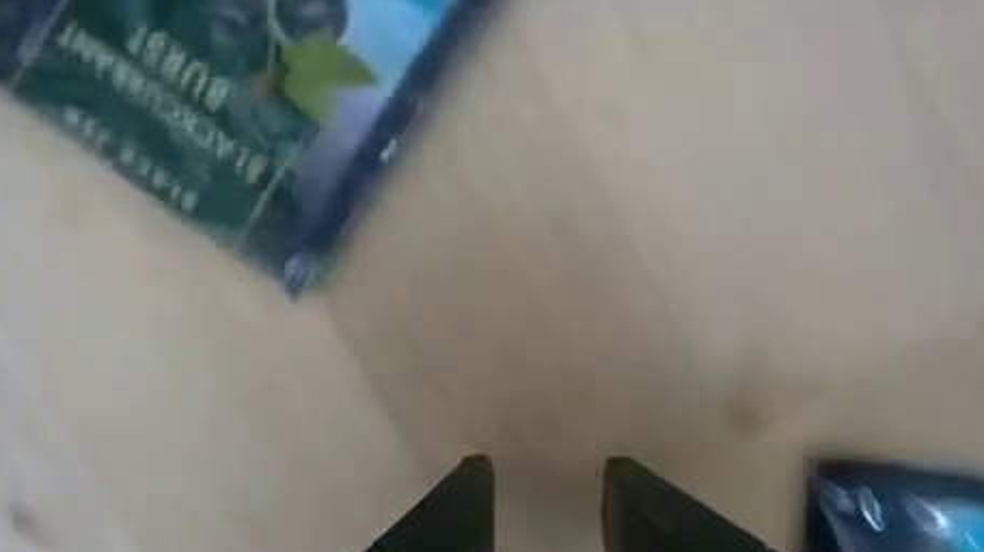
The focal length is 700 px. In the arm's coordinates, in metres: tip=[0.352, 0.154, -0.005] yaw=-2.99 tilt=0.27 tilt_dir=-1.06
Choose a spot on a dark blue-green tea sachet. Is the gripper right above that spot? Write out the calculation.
Dark blue-green tea sachet: pixel (240, 98)
Going straight down, the gripper lands at: (558, 496)
Error right in the picture ≈ -0.049 m
Error up in the picture ≈ 0.061 m
Picture right, in the arm's axes = (cos(yaw), sin(yaw)) = (cos(-2.99), sin(-2.99)) = (-0.989, -0.151)
Picture up, in the arm's axes = (-sin(yaw), cos(yaw)) = (0.151, -0.989)
Move = error right × picture right + error up × picture up = -0.049 × (-0.989, -0.151) + 0.061 × (0.151, -0.989) = (0.058, -0.053) m
Target = tip + move = (0.352, 0.154) + (0.058, -0.053) = (0.410, 0.101) m
Length of the move = √(0.058² + (-0.053)²) = 0.079 m
Lined up (within 0.02 m)? 0.079 ≥ 0.02, so no
